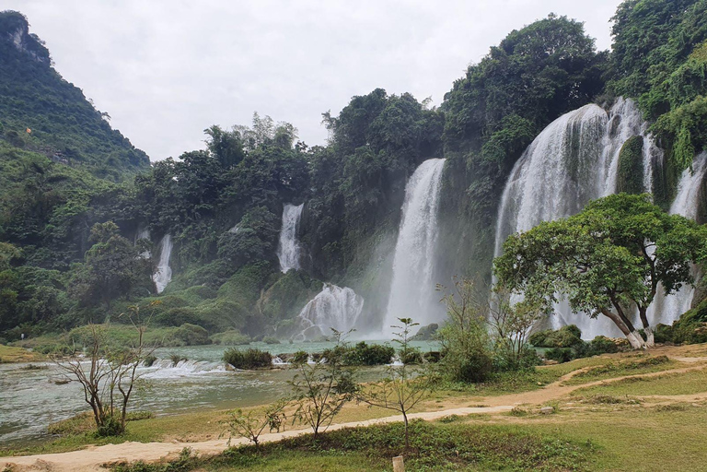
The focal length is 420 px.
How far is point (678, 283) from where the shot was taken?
1512cm

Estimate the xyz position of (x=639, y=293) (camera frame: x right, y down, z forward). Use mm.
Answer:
(9032, 1818, 13383)

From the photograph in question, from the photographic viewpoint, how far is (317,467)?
220 inches

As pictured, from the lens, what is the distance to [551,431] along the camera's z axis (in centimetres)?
638

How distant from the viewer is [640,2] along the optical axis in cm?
2831

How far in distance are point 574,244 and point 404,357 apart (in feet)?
31.2

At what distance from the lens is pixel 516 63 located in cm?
3406

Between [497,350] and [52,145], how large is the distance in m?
82.7

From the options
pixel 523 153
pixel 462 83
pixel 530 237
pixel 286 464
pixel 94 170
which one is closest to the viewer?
pixel 286 464

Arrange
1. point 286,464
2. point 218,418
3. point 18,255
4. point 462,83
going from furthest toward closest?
point 18,255 > point 462,83 > point 218,418 > point 286,464

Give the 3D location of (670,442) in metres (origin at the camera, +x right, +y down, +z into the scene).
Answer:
(4.10, 2.67, 5.48)

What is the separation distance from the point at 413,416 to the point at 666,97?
899 inches

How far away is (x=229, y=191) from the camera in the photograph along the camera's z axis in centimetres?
5250

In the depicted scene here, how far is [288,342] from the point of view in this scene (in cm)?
3491

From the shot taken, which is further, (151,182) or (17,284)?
(151,182)

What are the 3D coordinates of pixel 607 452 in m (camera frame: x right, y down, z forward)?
(3.21, 2.73, 5.36)

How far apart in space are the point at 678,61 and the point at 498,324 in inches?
846

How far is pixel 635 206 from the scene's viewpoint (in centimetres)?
1585

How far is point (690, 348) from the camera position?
12852 mm

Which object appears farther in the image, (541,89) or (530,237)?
(541,89)

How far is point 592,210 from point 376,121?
29654 millimetres

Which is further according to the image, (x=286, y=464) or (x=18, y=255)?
(x=18, y=255)

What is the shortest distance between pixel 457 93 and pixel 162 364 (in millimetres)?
30707
